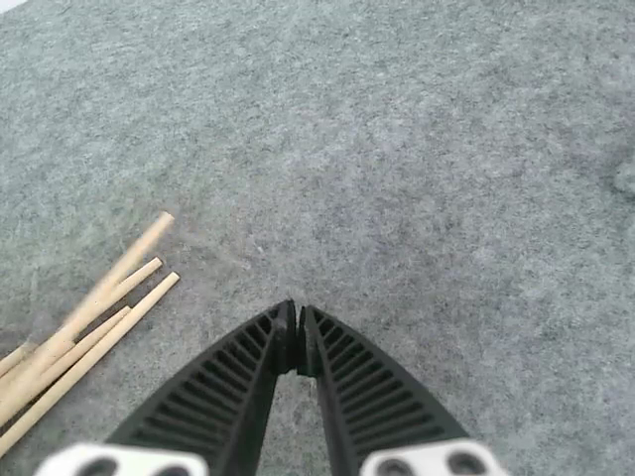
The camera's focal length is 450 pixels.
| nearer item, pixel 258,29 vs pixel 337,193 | pixel 337,193 |
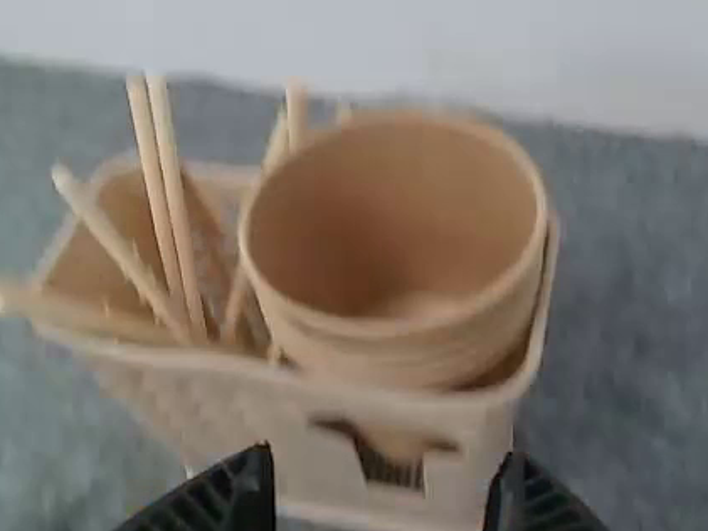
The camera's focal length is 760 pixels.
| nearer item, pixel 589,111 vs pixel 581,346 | pixel 581,346 |
